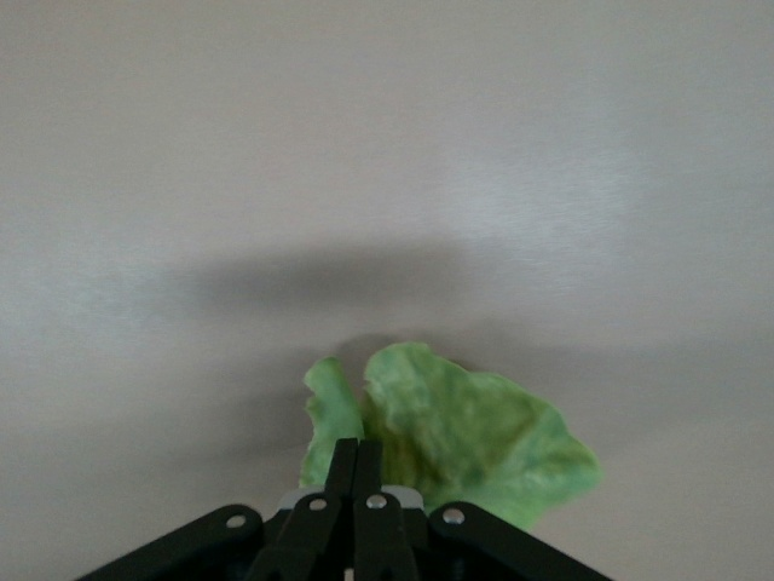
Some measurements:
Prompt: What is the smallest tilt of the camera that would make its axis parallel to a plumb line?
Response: 8°.

